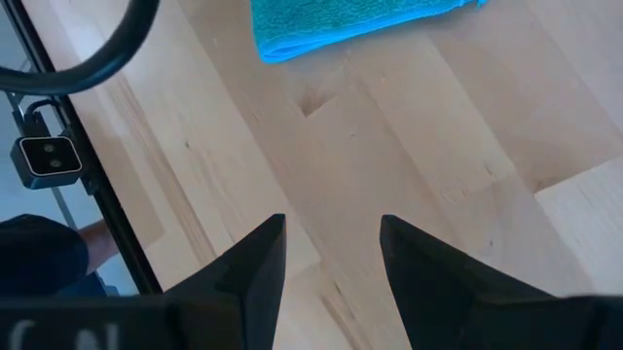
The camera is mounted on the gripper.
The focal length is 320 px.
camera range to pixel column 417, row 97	20 centimetres
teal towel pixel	column 351, row 23
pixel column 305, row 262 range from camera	25 centimetres
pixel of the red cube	no red cube visible
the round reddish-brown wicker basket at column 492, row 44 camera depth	no round reddish-brown wicker basket in this image
